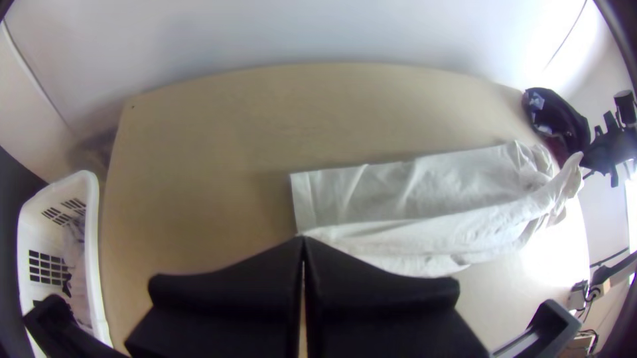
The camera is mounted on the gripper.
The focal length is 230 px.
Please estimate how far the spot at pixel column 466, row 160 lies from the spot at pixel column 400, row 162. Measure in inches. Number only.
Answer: 5.4
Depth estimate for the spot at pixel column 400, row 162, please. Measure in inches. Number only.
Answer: 11.5
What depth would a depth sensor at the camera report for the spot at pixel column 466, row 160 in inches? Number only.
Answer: 12.1
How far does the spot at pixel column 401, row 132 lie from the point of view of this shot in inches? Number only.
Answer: 12.4
